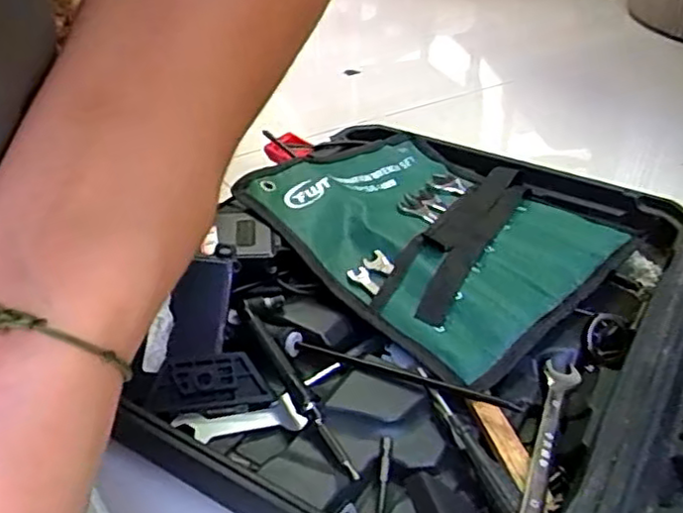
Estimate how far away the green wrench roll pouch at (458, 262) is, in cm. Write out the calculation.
Edges: (245, 175), (505, 375)
Real span ≈ 25.4 cm
Span in the image = √((505 - 245)² + (375 - 175)²) = 328 px
Focal length ≈ 680 px
Depth = focal length × real span / span in the image = 680 × 25.4 / 328 = 52.7 cm
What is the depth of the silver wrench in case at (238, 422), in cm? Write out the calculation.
Edges: (170, 425), (295, 409)
Real span ≈ 7.9 cm
Span in the image = √((295 - 170)² + (425 - 409)²) = 126 px
Depth = focal length × real span / span in the image = 680 × 7.9 / 126 = 42.6 cm
